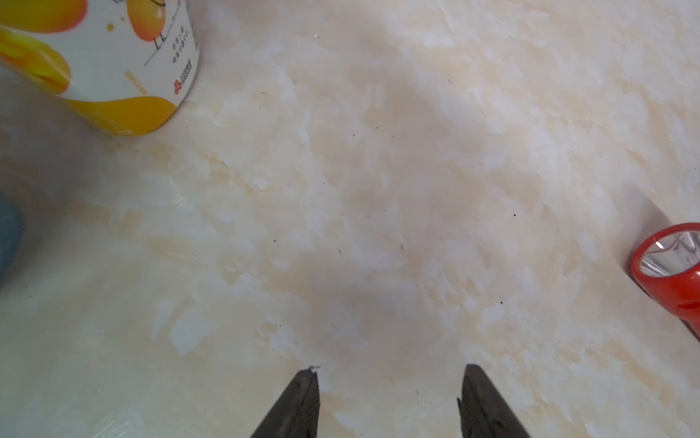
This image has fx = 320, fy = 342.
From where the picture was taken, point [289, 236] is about 16 cm away.
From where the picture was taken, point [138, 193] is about 15 cm away.
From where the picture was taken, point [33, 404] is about 13 cm away.
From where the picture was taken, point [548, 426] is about 15 cm away.
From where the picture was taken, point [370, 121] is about 18 cm away.
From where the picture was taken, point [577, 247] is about 18 cm away.
